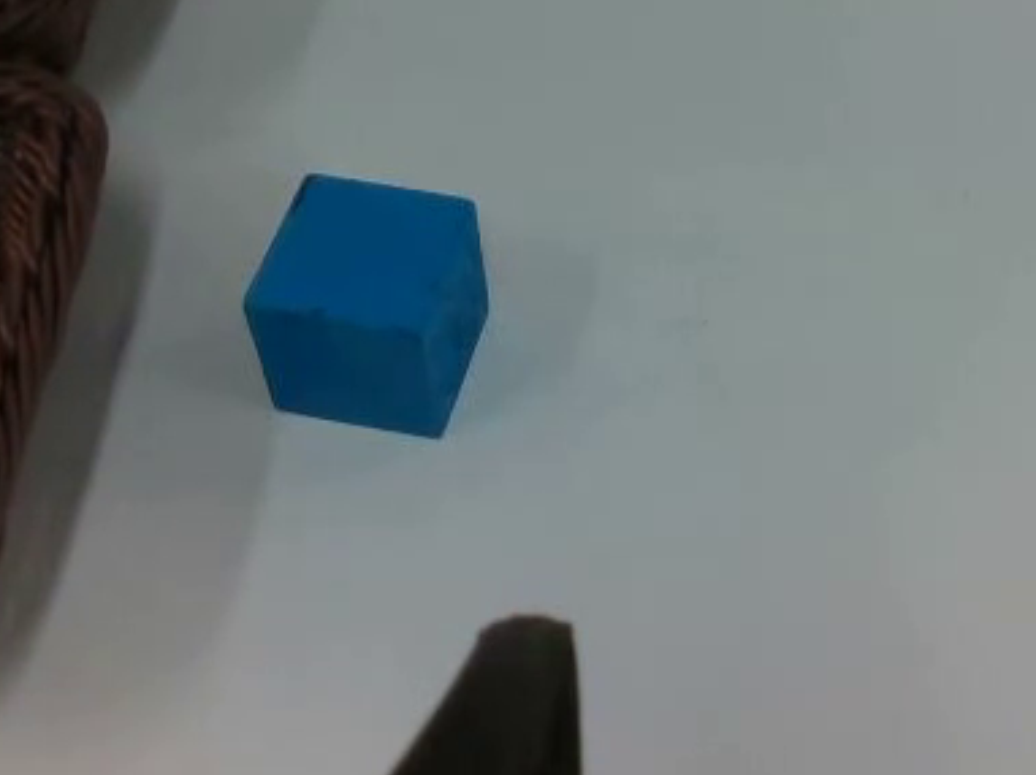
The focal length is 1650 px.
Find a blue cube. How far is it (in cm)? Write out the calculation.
Location: (367, 302)
Endpoints: (345, 422), (386, 187)
Size in the image = √((386 - 345)² + (422 - 187)²) = 239 px
Physical size ≈ 6.8 cm
Depth = focal length · physical size / size in the image = 1650 · 6.8 / 239 = 46.9 cm
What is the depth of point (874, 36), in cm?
57.2
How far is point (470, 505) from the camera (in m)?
0.453
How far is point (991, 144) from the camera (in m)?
0.539
